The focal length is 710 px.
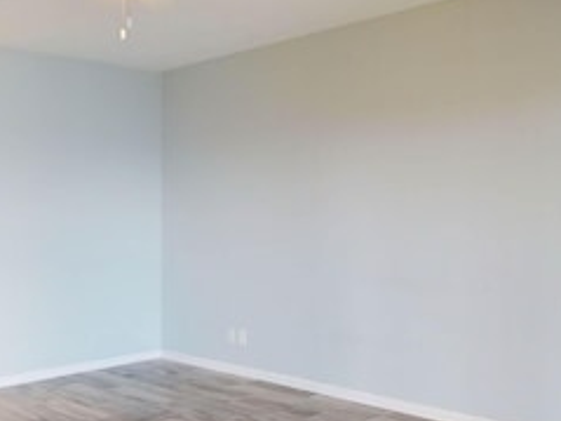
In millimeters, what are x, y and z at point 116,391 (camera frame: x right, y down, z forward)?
(-1158, 1277, 5039)

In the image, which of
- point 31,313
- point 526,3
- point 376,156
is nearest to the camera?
point 526,3

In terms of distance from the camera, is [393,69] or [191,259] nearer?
[393,69]

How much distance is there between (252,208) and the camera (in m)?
5.46

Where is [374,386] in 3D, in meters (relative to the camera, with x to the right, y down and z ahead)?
(0.61, 1.14, 4.60)

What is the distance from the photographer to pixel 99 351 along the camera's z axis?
19.0 ft

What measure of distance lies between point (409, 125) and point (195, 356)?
2.73 metres

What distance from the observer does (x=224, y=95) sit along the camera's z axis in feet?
18.8

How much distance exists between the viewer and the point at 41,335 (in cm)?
546

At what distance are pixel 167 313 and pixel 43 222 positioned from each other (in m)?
1.35

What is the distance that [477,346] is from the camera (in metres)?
4.04

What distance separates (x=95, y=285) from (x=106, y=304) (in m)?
0.19

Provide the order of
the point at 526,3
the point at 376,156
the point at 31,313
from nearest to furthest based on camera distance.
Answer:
the point at 526,3, the point at 376,156, the point at 31,313

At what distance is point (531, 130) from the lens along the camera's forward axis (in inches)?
150

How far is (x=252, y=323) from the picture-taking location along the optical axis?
17.8 feet

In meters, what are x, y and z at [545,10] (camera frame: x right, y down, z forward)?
(1.41, -1.06, 3.76)

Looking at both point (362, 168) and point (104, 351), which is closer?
point (362, 168)

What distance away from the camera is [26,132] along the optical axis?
542 cm

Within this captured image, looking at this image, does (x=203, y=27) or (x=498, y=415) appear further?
(x=203, y=27)

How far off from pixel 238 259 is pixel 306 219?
30.8 inches

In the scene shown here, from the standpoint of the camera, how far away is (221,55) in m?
5.67

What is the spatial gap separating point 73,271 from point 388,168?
2.70m

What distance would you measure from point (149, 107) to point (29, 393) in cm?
257
